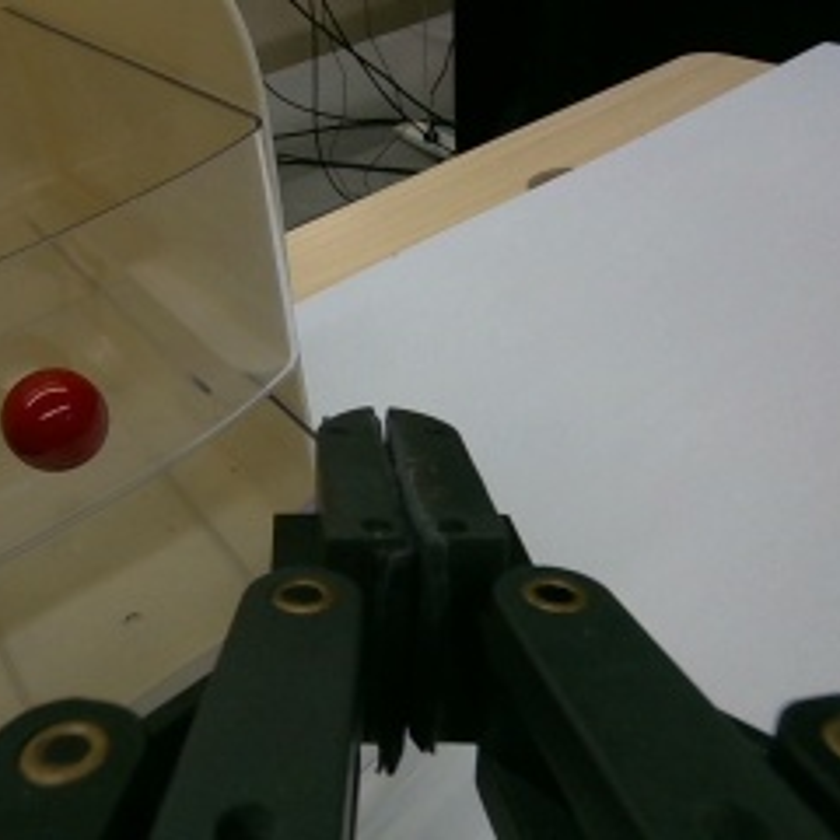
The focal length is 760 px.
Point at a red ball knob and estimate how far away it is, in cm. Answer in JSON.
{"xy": [54, 411], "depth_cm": 12.6}
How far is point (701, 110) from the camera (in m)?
0.506
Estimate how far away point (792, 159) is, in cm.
44.5
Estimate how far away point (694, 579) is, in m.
0.250
